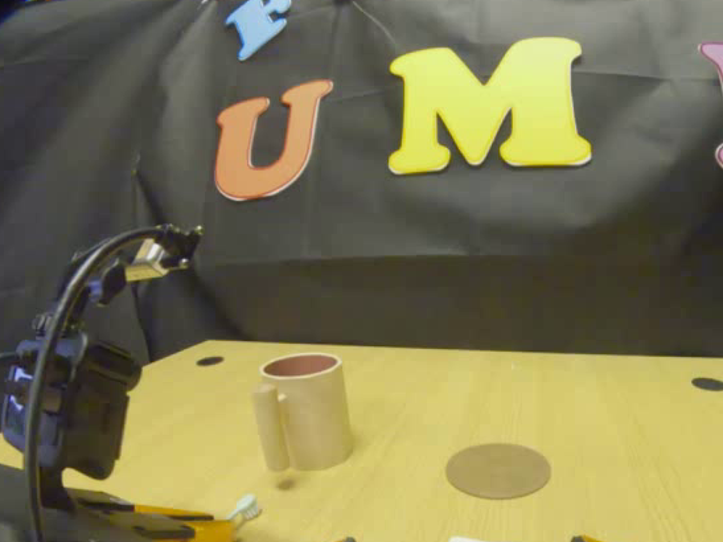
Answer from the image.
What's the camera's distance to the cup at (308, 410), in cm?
Depth: 34.7 centimetres.
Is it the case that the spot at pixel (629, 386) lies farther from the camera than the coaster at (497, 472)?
Yes.
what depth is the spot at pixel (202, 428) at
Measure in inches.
Around 18.5 inches.
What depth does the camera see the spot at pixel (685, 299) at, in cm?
It's about 53.2 centimetres away.
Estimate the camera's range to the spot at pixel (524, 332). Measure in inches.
Depth: 26.2 inches.
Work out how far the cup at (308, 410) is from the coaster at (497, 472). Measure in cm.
17.5 centimetres or so.
